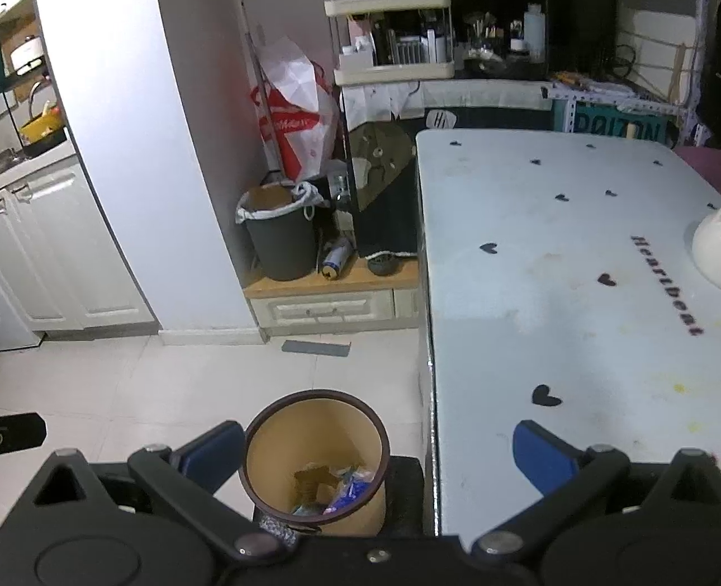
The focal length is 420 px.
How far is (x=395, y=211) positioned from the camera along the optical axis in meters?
1.27

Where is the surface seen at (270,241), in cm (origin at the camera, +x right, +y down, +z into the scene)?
(-28.6, -16.5, 129.4)

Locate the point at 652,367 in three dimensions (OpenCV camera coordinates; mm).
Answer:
(320, 77, 371)

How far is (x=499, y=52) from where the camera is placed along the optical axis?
0.97 metres

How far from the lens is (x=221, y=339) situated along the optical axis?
5.040 ft

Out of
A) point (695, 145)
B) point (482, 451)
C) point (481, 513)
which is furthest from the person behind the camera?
point (695, 145)

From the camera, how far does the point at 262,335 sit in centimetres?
151.6

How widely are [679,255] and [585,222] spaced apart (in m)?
0.17

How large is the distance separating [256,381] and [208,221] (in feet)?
1.86

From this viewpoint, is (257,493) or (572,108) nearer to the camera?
(257,493)

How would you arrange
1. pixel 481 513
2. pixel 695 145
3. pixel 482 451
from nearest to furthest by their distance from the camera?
pixel 481 513 → pixel 482 451 → pixel 695 145

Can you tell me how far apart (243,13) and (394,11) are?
55.5 cm

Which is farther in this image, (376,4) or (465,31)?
(465,31)

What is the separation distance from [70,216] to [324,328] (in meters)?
1.05

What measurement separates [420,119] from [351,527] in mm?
1002

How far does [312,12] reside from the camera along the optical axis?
1195 millimetres

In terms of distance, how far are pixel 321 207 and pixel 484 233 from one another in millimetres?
853

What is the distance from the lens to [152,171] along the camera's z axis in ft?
3.63

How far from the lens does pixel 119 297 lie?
1480 mm

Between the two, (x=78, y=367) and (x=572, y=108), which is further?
(x=78, y=367)

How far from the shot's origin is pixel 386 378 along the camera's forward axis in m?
1.34

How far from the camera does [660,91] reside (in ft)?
3.00

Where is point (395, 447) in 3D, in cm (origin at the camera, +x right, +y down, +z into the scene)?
(10.0, 44.3, 114.1)
